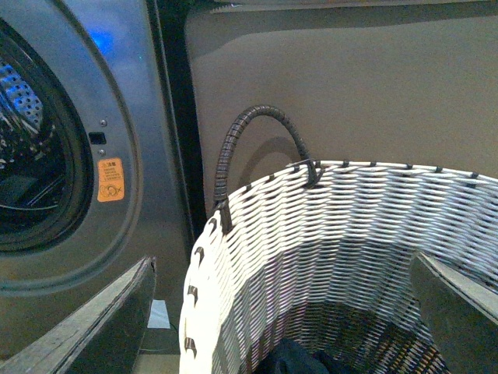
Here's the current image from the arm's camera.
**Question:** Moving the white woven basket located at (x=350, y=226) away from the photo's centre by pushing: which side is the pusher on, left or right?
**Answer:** left

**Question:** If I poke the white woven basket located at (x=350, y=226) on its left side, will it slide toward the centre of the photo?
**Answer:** no

